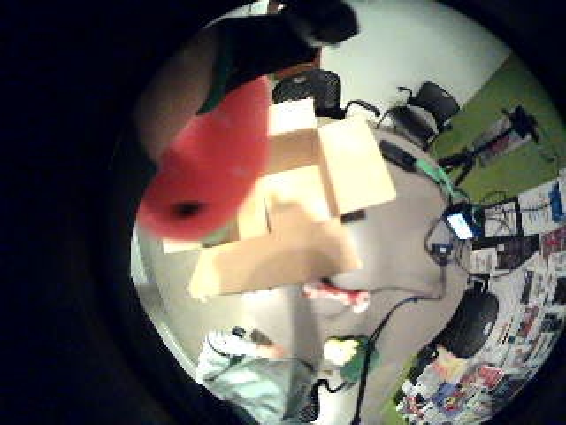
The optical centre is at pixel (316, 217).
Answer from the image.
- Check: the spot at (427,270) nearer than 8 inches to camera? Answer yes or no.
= no
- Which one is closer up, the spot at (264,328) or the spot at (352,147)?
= spot at (352,147)
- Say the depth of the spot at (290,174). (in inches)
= 14.8
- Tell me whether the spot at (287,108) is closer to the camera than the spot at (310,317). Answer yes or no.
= yes
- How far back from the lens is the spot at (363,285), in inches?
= 13.5
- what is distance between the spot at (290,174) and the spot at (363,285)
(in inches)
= 15.1
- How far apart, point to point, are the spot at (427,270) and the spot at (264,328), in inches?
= 21.8
